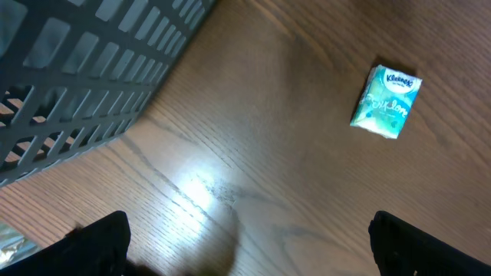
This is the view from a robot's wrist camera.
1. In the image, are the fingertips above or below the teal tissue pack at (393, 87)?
below
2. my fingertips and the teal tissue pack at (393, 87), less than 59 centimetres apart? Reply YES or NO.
YES
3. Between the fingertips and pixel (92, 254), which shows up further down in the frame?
pixel (92, 254)
